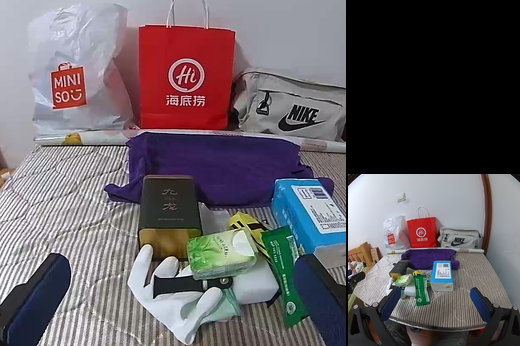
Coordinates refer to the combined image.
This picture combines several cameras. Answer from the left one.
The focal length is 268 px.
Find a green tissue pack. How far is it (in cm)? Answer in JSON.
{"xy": [222, 254], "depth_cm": 28.9}
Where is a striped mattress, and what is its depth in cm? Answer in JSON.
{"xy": [48, 217], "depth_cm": 40.4}
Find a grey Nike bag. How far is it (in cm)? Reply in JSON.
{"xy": [294, 108], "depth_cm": 62.8}
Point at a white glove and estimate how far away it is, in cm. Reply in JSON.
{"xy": [176, 298], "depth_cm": 27.5}
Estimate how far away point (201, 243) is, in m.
0.312
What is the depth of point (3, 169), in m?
0.813
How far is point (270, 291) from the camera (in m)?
0.285
